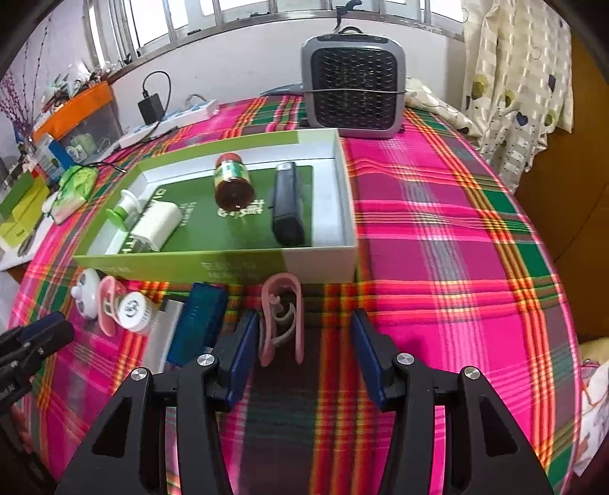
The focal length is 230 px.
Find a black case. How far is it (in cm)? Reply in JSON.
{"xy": [286, 203], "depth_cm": 14.7}
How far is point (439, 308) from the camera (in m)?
0.12
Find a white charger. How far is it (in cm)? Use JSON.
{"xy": [156, 225], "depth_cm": 16.1}
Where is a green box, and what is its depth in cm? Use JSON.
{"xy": [213, 262], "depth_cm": 12.5}
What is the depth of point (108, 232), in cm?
18.2
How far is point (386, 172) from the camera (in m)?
0.20
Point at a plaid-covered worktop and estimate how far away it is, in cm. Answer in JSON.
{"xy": [437, 236], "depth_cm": 15.4}
